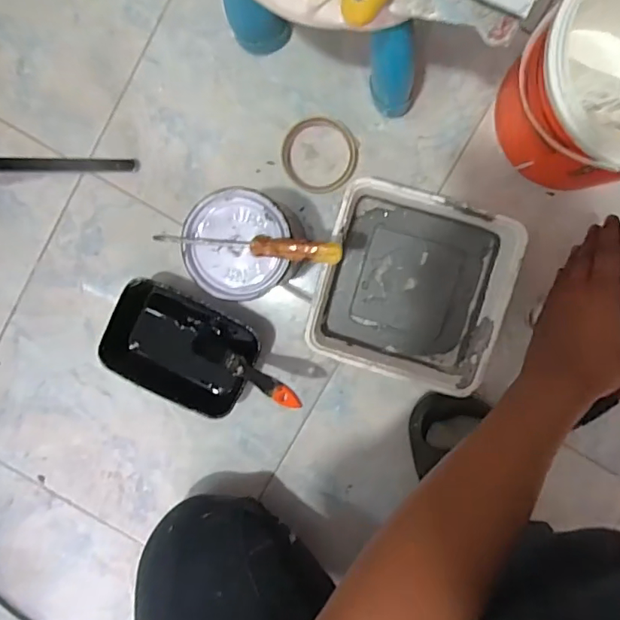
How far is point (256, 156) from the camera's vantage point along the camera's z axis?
0.59 metres

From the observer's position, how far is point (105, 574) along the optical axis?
0.67 metres

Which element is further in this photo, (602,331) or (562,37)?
(602,331)

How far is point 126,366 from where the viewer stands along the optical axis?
0.59 m

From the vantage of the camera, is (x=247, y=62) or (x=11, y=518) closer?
(x=247, y=62)

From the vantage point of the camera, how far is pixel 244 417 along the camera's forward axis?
626 mm

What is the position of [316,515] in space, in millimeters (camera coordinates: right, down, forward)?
(9, 261, 639)

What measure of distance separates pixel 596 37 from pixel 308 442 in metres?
0.57

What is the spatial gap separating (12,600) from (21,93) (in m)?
0.66

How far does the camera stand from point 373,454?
0.63 meters

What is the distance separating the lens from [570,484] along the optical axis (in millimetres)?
583

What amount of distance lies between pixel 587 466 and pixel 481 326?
223mm

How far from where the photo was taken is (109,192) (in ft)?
1.99

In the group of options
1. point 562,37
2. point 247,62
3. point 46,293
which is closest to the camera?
point 562,37

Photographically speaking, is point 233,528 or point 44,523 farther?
point 44,523

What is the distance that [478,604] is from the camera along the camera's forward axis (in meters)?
0.32

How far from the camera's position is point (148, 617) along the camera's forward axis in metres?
0.51

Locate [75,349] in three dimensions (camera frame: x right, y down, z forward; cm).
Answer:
(-29.5, 4.8, 62.9)

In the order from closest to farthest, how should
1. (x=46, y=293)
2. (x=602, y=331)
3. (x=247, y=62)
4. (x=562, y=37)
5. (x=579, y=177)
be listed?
(x=562, y=37), (x=602, y=331), (x=579, y=177), (x=247, y=62), (x=46, y=293)

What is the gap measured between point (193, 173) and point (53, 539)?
20.26 inches

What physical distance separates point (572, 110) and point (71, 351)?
0.61 metres

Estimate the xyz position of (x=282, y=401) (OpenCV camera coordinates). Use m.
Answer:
(-0.028, 0.094, 0.518)

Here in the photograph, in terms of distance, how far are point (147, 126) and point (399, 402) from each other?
1.493 ft
